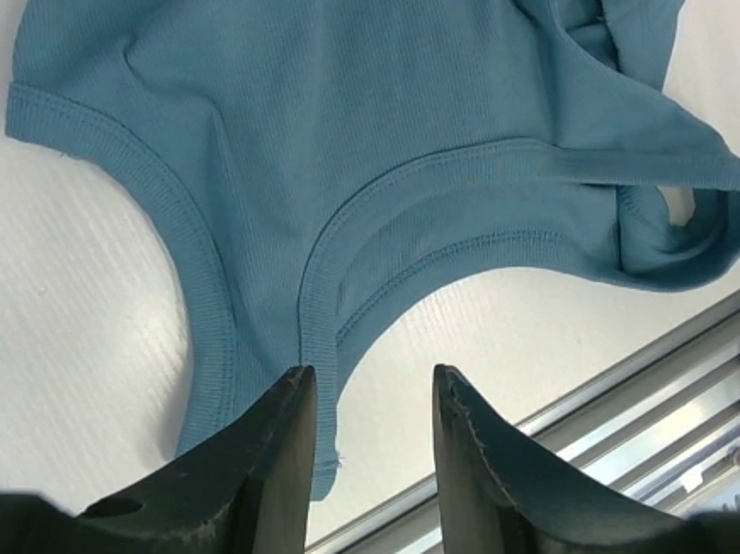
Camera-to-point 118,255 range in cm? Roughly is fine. That's 27 cm.
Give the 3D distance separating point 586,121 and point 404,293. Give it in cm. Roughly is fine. Approximately 11 cm.
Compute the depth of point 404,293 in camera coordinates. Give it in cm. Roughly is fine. Around 31 cm.
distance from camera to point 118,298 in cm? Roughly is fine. 27 cm.
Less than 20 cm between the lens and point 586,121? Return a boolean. false
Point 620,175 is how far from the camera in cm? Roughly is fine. The depth is 31 cm.
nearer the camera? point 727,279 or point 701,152 Point 701,152 is the nearer one.
